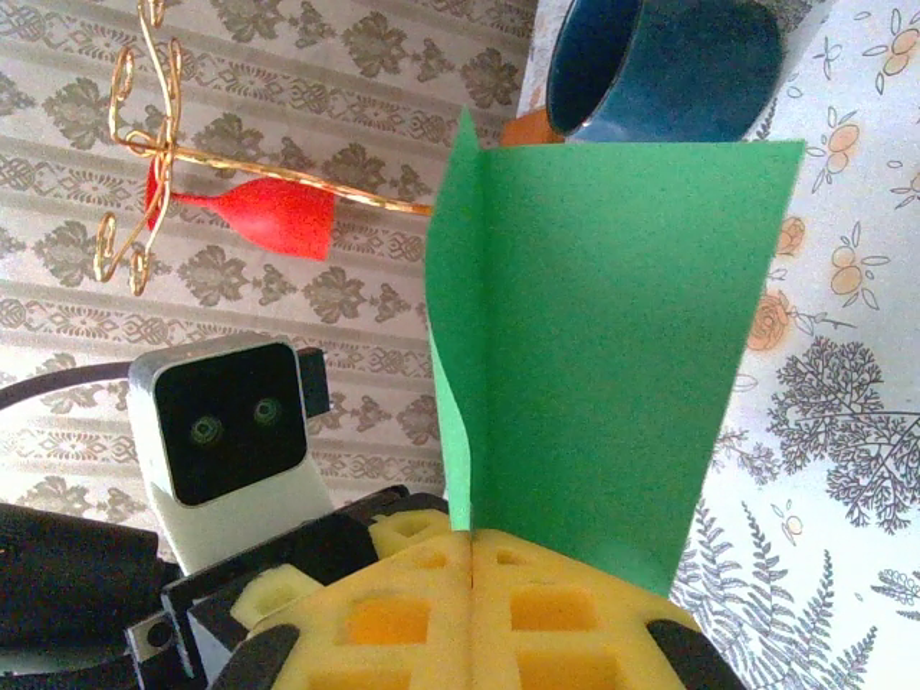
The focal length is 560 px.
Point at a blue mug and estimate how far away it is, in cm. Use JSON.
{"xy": [643, 71], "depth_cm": 24.5}
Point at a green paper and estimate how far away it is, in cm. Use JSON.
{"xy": [598, 269], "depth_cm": 10.5}
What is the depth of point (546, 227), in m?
0.107
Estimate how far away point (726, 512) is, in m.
0.266
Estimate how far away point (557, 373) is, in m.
0.112
